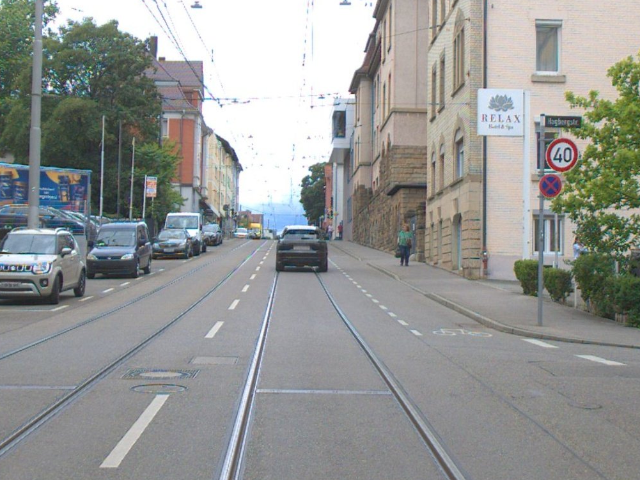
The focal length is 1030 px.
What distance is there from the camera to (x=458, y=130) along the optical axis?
37.8 metres

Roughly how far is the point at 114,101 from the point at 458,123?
39.8 meters

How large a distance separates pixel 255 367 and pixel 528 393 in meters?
3.18

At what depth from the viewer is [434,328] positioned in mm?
18103

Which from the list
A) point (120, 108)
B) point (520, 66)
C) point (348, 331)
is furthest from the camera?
point (120, 108)

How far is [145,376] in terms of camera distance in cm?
1099

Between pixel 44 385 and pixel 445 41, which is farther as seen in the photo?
pixel 445 41

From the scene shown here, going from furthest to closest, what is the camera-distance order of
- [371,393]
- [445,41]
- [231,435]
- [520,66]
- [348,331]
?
[445,41]
[520,66]
[348,331]
[371,393]
[231,435]

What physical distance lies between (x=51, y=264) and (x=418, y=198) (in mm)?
35134

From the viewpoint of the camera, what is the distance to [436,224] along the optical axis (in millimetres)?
42510

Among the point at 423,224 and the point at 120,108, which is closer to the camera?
the point at 423,224

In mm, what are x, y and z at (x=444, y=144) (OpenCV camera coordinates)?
(4975, -3631, 41188)

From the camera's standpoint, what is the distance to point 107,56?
7045cm

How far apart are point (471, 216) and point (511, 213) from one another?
4.58 feet

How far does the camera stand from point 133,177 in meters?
69.6

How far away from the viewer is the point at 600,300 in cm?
2081

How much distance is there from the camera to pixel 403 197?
55.3 meters

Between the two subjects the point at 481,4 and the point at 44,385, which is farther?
the point at 481,4

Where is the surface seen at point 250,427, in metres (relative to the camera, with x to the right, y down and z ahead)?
(-0.56, 1.43, 8.32)

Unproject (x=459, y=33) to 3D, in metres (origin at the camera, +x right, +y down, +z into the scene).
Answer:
(5.09, -7.18, 37.59)

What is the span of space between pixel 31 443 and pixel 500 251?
28.7 meters

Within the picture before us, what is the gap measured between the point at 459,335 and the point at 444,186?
25608mm

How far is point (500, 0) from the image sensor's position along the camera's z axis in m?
35.2
